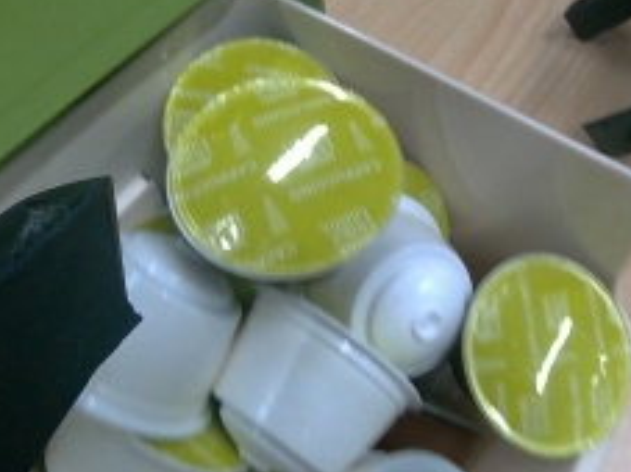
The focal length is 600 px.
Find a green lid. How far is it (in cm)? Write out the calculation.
Position in the image: (546, 334)
Endpoints: (547, 254), (547, 456)
Apparent size = 456 - 254 = 202 px
True size ~ 5.3 cm
Distance = focal length * true size / apparent size = 600 * 5.3 / 202 = 15.7 cm
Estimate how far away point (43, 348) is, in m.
0.067
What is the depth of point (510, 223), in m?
0.180
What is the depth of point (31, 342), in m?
0.065
